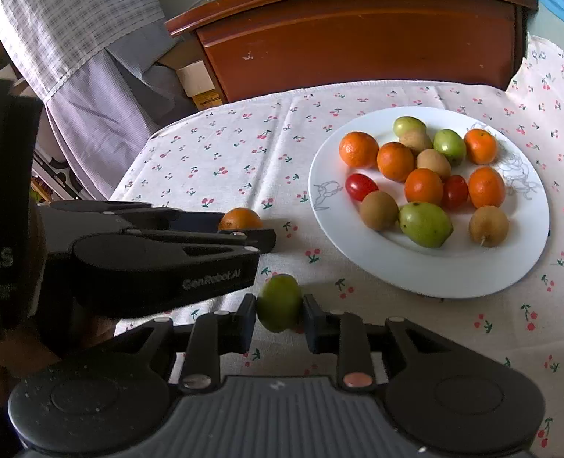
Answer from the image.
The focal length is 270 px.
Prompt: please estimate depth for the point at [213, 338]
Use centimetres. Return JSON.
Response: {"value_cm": 8}

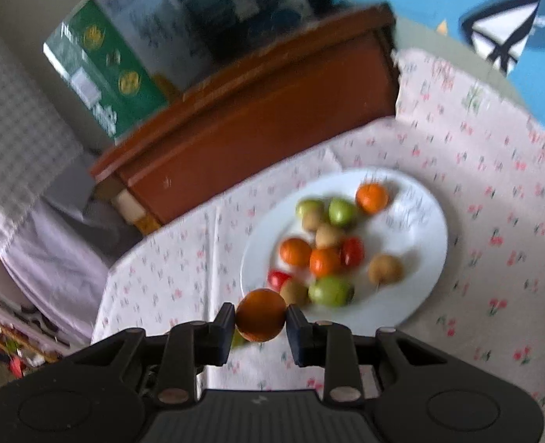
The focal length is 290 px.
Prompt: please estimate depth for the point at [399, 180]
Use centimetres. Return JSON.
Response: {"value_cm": 28}

